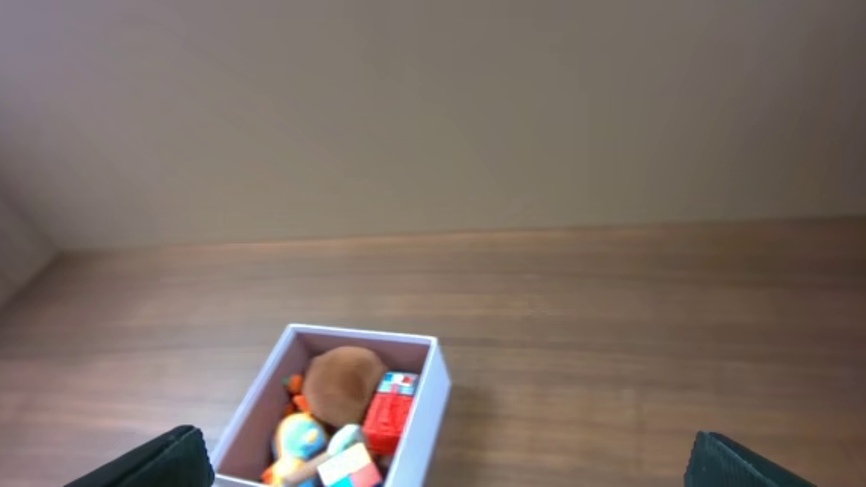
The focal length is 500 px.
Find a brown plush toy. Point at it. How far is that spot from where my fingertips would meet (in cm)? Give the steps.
Where the fingertips would meet: at (446, 453), depth ≈ 9.5 cm
Brown plush toy: at (346, 372), depth ≈ 54.1 cm
Ahead = object depth - fingertip depth = 54.1 - 9.5 = 44.6 cm
Right of the fingertips ≈ -11.1 cm
Down from the fingertips ≈ 7.5 cm
Distance = √(ahead² + right² + down²) = √(44.6² + (-11.1)² + 7.5²) = 46.6 cm
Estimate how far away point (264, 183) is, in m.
0.808
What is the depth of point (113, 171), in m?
0.843
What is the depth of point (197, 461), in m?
0.091
